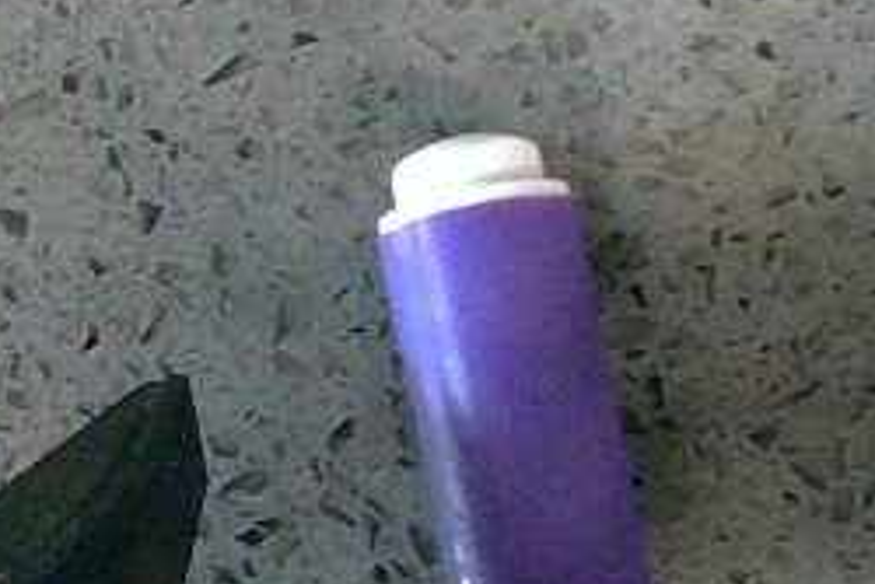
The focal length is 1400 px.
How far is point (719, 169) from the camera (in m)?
0.118
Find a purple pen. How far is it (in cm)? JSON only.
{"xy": [481, 239], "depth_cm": 10.3}
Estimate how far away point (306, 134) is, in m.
0.118
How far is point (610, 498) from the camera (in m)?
0.104
